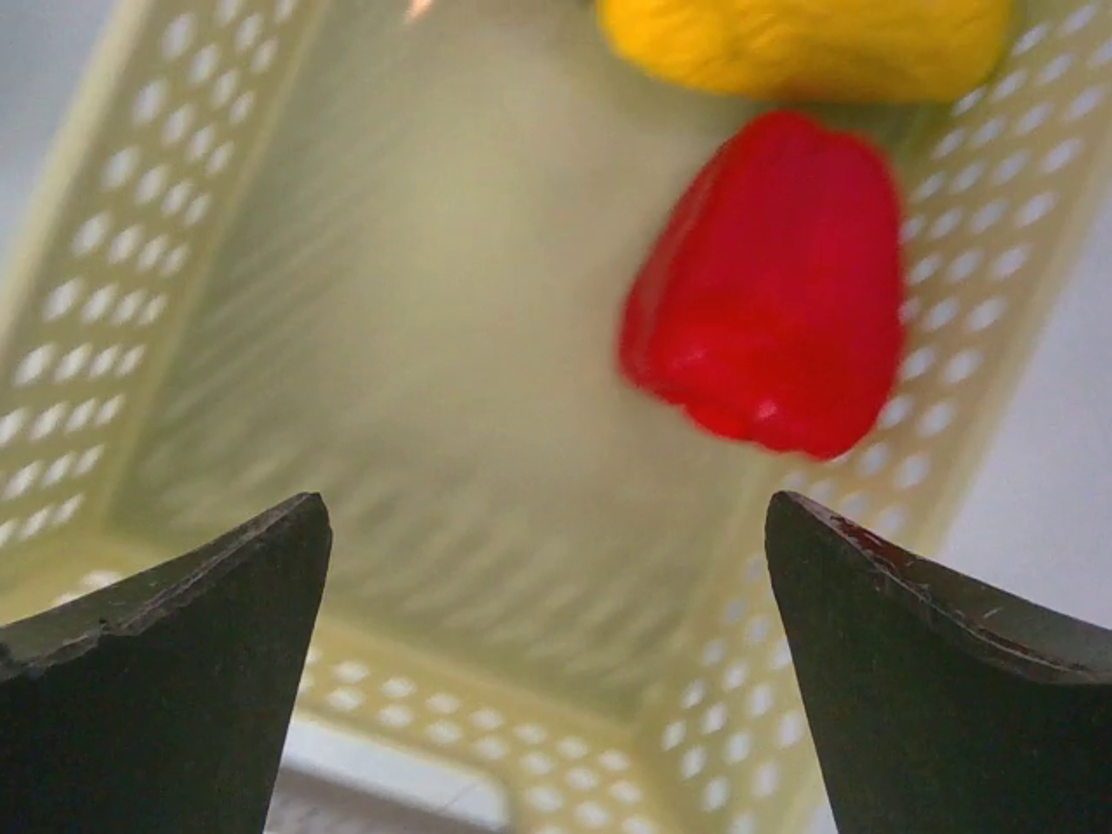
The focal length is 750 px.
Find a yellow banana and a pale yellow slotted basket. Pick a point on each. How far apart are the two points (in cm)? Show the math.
Yellow banana: pixel (805, 44), depth: about 20.2 cm
Pale yellow slotted basket: pixel (14, 365), depth: about 14.9 cm
Offset in the image plane: about 20.0 cm
Depth offset = 20.2 - 14.9 = 5.3 cm
Total distance = sqrt(offset in the image plane^2 + depth offset^2) = sqrt(20.0^2 + 5.3^2) = 20.7 cm
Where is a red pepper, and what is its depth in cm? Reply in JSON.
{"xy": [770, 287], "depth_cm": 18.4}
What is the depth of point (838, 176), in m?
0.191
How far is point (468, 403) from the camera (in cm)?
23.8
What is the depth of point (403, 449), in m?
0.236
